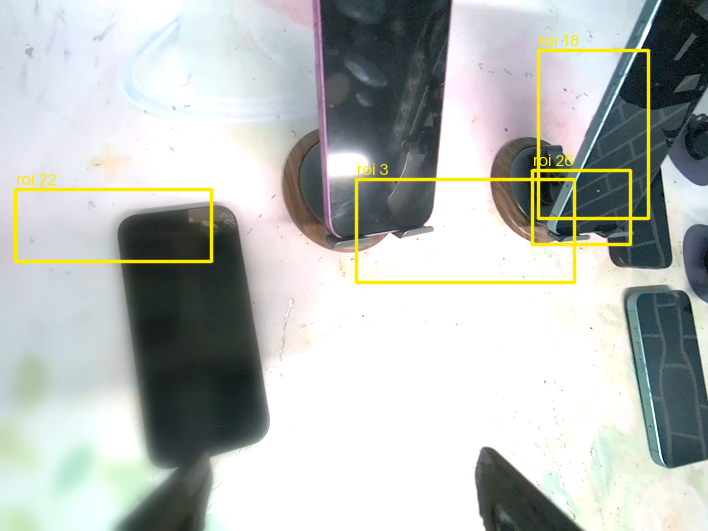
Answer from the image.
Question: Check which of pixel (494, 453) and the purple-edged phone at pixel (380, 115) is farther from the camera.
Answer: The purple-edged phone at pixel (380, 115)

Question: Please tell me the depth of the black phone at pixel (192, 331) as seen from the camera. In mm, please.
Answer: 185 millimetres

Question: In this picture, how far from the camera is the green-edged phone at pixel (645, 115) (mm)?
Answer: 198 millimetres

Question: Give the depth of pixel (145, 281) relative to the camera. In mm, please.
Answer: 183 millimetres

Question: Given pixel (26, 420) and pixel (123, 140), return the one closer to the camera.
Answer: Pixel (26, 420)

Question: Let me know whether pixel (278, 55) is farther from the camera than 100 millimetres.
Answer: Yes

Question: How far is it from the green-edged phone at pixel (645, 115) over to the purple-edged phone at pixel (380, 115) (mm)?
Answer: 168 millimetres

